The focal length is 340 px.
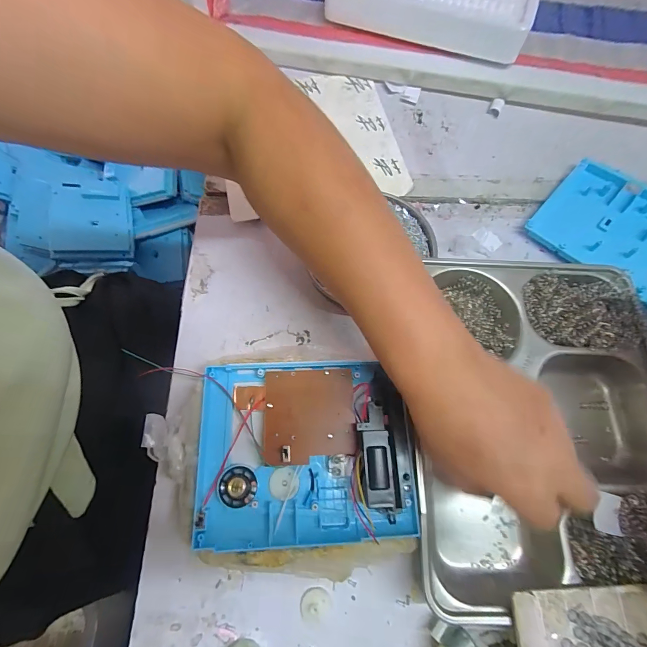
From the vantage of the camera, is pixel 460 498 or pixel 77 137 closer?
pixel 77 137

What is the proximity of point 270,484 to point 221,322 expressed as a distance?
15.9cm

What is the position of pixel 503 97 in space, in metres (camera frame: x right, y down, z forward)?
(0.230, -0.288, 0.440)

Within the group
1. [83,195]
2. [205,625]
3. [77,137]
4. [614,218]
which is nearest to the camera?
[77,137]

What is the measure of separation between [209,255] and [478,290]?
0.279 metres

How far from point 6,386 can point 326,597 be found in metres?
0.266

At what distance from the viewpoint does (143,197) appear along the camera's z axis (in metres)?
0.714

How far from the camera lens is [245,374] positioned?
0.294m

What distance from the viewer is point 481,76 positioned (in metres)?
0.433

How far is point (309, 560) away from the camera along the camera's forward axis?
0.796ft

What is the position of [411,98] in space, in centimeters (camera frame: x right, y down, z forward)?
(11.4, -29.1, 44.6)

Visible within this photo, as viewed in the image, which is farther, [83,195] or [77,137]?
[83,195]

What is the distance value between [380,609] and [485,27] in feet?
1.985

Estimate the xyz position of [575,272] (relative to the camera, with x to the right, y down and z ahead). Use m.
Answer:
(0.244, -0.049, 0.333)

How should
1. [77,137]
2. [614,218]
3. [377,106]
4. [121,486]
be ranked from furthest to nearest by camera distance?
[377,106]
[614,218]
[121,486]
[77,137]

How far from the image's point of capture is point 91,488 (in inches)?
13.03

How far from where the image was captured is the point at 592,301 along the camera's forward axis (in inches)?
12.49

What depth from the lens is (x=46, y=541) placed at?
30.3cm

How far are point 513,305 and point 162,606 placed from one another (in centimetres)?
38.7

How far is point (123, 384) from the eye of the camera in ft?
1.245

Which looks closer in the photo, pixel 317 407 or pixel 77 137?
pixel 77 137

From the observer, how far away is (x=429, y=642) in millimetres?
261

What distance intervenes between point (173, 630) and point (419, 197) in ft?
1.500
